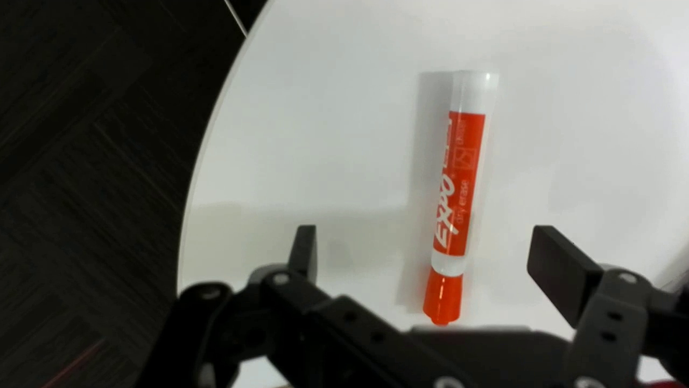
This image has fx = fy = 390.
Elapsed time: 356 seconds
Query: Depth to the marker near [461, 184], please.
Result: Roughly 7.0 inches.
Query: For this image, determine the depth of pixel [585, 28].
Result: Roughly 6.7 inches.
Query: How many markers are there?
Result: There is one marker.
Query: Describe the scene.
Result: A black gripper is held over a white table with a curved edge. A red and white marker lies on the table between the gripper's fingers. Dark flooring is visible to the left.
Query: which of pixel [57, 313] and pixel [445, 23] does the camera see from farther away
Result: Pixel [57, 313].
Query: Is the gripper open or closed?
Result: The gripper is open.
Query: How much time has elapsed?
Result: 356 seconds
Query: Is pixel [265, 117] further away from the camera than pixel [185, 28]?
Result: No.
